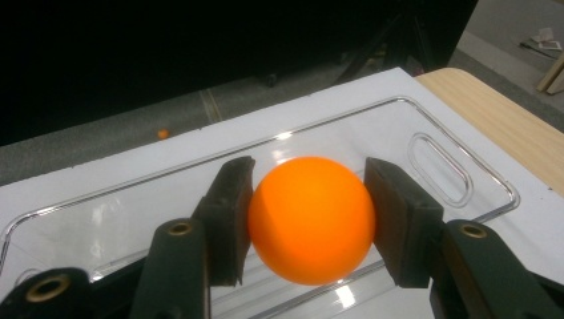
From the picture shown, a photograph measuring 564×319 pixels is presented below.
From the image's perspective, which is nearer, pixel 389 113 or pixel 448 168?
pixel 389 113

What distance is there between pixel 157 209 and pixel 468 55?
73.75 inches

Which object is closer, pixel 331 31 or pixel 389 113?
pixel 389 113

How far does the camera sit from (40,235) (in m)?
0.16

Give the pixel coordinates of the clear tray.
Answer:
(439, 173)

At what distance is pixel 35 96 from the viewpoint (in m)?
0.78

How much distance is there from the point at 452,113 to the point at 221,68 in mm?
825

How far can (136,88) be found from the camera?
2.926 feet

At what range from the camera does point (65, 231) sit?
0.17 meters

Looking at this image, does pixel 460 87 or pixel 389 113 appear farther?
pixel 460 87

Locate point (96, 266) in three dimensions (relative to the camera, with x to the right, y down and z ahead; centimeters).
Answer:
(-13.2, 7.7, 20.5)

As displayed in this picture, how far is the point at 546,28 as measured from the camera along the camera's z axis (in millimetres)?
1674

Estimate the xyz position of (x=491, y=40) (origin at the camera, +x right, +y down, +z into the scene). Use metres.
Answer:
(1.211, -0.686, 1.653)

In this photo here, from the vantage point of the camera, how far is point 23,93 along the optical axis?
0.77m

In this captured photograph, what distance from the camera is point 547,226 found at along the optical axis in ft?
0.70

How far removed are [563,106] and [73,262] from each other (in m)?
1.77

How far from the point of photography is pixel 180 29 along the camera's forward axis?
2.703 ft

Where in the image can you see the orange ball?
(310,219)

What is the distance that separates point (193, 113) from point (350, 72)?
2.385 feet
